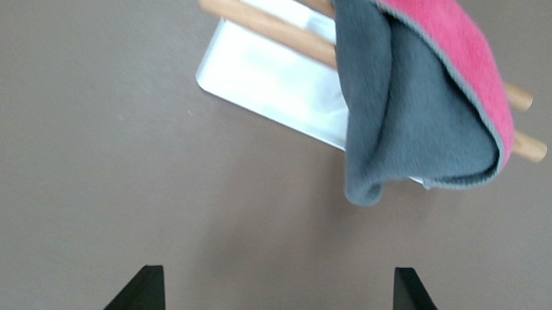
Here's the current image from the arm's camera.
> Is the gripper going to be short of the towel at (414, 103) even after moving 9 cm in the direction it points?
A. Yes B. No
B. No
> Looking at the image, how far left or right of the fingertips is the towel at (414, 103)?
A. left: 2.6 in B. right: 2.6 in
B. right: 2.6 in
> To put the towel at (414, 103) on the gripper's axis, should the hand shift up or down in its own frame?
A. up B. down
A. up
